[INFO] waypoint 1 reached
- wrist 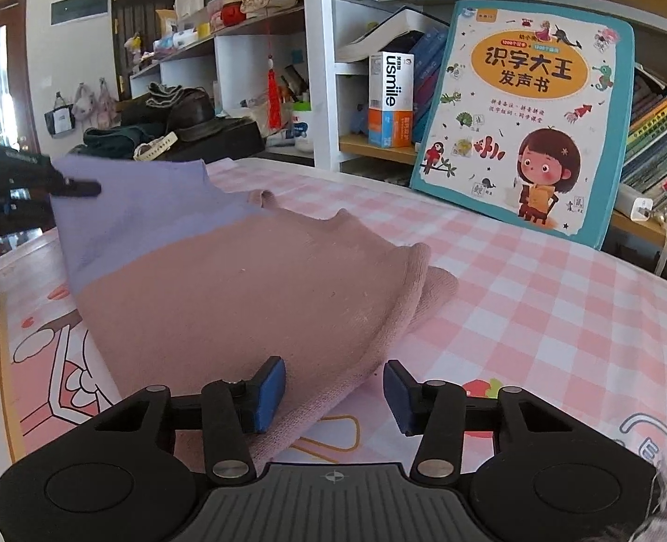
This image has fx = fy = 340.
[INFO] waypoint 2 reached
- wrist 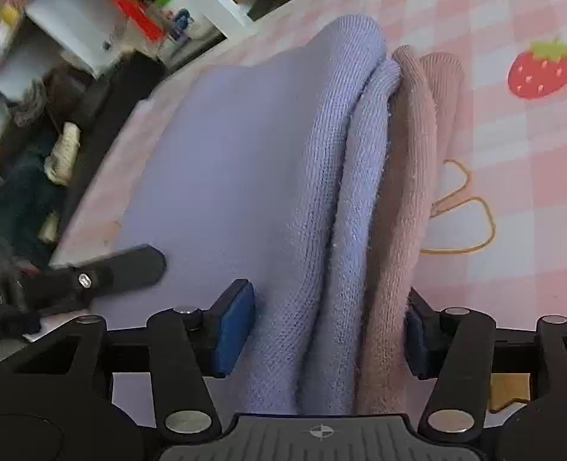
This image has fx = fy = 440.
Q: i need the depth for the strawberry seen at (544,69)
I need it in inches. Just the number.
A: 6.8
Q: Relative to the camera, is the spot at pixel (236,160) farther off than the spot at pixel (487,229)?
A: yes
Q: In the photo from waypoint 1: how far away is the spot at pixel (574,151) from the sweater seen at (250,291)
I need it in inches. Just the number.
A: 13.3
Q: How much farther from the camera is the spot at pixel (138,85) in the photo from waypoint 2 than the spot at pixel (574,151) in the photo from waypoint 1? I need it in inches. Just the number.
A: 16.0
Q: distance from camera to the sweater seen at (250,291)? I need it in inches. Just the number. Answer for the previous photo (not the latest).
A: 7.7
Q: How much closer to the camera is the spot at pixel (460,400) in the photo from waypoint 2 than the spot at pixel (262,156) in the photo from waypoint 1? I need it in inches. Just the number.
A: 24.9
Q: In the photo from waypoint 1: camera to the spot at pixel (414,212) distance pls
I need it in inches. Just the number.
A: 14.7
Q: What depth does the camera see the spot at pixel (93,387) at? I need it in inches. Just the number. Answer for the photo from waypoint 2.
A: 2.7
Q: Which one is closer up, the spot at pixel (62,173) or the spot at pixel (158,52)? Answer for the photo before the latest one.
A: spot at pixel (62,173)
